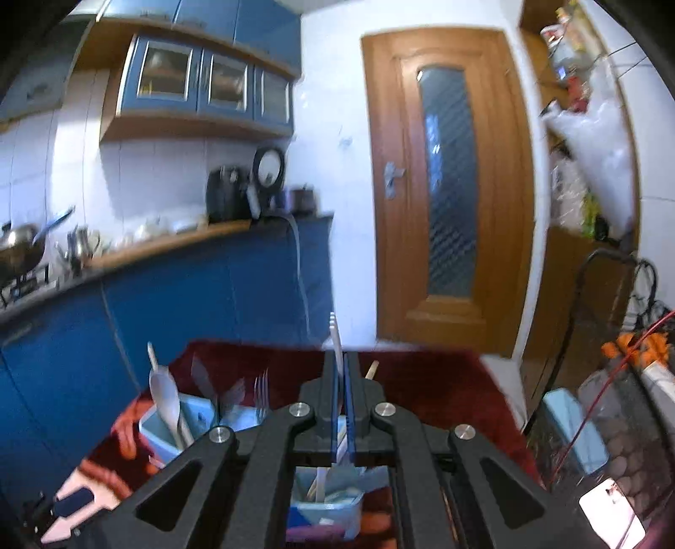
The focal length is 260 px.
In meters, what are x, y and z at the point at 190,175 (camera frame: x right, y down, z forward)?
(-0.783, -0.627, 1.111)

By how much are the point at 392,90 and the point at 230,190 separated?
38.81 inches

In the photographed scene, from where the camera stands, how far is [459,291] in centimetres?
129.3

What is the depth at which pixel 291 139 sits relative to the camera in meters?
1.41

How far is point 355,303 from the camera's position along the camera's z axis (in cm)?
161.5

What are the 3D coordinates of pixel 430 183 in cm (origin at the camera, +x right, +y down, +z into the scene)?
(46.6, -55.3, 116.2)

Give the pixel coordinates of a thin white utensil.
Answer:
(336, 338)

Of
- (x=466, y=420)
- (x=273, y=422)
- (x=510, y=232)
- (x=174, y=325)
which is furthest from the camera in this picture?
(x=510, y=232)

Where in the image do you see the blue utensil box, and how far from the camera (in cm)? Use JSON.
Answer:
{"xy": [325, 507], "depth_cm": 13.4}

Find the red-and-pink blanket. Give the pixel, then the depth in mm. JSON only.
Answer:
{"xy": [443, 380], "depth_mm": 356}

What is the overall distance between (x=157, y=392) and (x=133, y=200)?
114.5 cm

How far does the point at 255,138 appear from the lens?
1.31 metres

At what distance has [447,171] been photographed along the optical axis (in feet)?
3.63

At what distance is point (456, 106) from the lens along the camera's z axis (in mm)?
950

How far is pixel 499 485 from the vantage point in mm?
44

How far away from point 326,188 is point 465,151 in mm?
814

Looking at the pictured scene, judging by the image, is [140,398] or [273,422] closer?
[273,422]

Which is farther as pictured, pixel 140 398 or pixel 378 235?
pixel 378 235

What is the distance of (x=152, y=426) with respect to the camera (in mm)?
168

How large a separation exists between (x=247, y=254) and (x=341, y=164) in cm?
79.7
